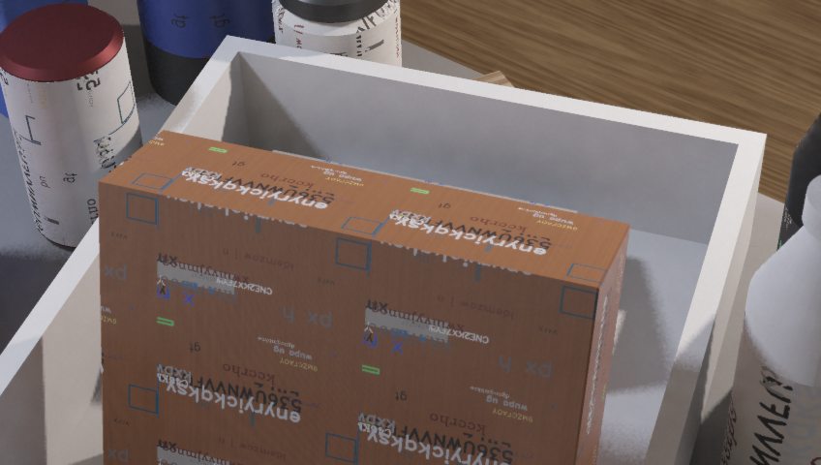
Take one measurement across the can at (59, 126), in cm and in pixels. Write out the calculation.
Physical span ≈ 6.4 cm
Edge pixels: (13, 134), (136, 113)
Span in pixels = √((136 − 13)² + (134 − 113)²) = 125 px
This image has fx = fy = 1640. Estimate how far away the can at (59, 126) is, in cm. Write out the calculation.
Distance from the camera = focal length × physical span ÷ span in pixels = 1640 × 6.4 ÷ 125 = 84.0 cm
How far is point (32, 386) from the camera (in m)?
0.746
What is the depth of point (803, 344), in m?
0.650
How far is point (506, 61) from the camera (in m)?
2.340
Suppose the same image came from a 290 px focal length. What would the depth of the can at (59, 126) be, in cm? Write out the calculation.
Distance from the camera = focal length × physical span ÷ span in pixels = 290 × 6.4 ÷ 125 = 14.8 cm
